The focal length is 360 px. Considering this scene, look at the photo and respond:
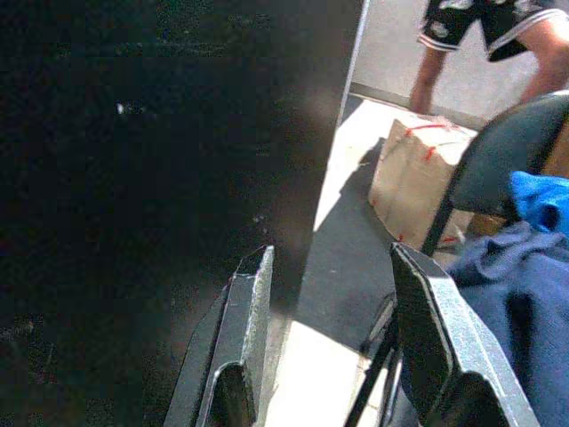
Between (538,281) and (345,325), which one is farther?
(345,325)

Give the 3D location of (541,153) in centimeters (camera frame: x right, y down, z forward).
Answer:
(31.9, -7.5, 45.7)

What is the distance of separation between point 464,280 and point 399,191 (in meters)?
0.886

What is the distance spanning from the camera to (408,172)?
1047 mm

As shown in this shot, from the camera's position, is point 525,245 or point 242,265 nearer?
point 242,265

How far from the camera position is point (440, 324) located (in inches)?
2.92

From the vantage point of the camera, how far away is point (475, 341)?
2.76 inches

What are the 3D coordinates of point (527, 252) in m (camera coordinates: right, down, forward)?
(0.163, 0.027, 0.247)

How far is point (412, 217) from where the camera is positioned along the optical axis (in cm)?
105.2

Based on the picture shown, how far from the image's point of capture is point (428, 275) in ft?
0.281

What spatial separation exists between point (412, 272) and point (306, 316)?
2.751ft

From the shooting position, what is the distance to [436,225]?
0.535 metres

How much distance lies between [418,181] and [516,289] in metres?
0.842

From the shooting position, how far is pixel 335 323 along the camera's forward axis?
894mm

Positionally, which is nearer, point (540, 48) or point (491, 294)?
point (491, 294)

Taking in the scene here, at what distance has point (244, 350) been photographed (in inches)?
2.76

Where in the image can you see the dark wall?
[133,133]
